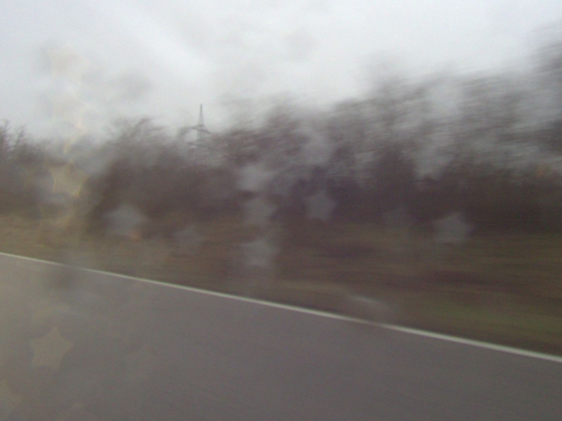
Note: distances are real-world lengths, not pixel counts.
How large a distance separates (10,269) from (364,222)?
8.13 metres

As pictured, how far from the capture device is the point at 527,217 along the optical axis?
28.8ft

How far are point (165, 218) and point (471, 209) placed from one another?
33.0ft

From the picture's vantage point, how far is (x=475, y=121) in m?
10.6

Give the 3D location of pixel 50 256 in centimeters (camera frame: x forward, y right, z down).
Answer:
(1416, -670, 130)

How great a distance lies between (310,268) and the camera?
33.0 feet

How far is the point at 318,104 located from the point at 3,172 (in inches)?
981

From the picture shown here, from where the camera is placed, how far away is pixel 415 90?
34.5ft

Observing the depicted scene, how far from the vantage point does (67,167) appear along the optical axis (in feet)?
75.6

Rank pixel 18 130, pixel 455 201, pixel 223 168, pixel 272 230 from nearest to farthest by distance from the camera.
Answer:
1. pixel 455 201
2. pixel 272 230
3. pixel 223 168
4. pixel 18 130

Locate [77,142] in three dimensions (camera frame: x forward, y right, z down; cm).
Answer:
(2826, -1192, -392)

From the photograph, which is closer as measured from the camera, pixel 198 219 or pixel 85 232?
pixel 198 219

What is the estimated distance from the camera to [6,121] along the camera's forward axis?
127 ft

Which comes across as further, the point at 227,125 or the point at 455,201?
the point at 227,125

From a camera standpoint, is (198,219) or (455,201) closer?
(455,201)

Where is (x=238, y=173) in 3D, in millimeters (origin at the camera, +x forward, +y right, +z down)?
(14721, -1283, -1111)

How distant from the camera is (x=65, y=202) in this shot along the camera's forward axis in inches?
878

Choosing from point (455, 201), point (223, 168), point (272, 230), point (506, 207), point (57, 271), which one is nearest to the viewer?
point (506, 207)

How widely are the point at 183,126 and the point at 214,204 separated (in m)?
6.60

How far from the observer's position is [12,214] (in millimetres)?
25366

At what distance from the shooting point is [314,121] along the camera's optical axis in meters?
11.6

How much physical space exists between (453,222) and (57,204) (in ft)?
67.3

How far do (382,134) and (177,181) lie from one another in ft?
29.8
